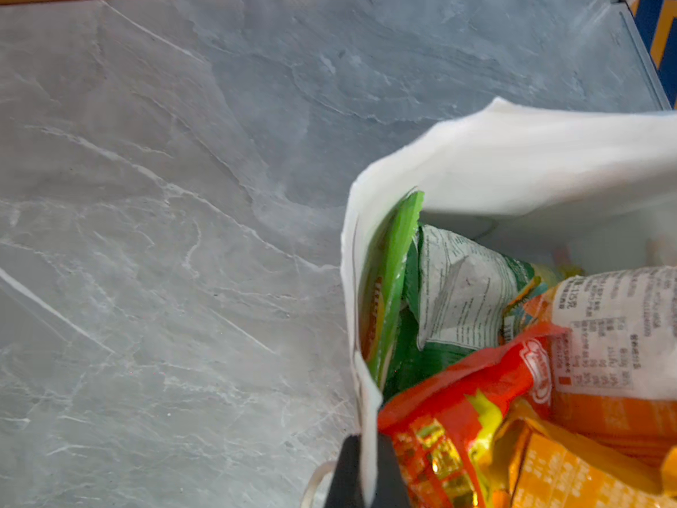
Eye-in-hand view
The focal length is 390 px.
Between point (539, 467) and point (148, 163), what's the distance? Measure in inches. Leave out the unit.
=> 14.5
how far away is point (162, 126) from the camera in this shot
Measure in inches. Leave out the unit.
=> 14.7
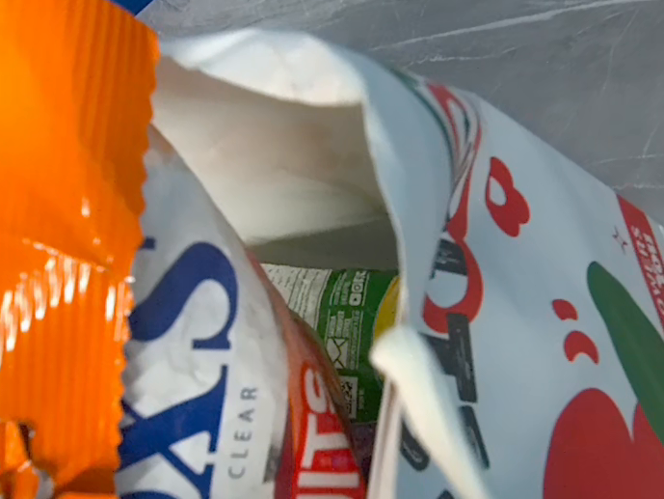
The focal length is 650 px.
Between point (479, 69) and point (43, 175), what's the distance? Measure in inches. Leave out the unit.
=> 14.6
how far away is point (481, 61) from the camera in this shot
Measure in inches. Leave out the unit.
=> 16.4
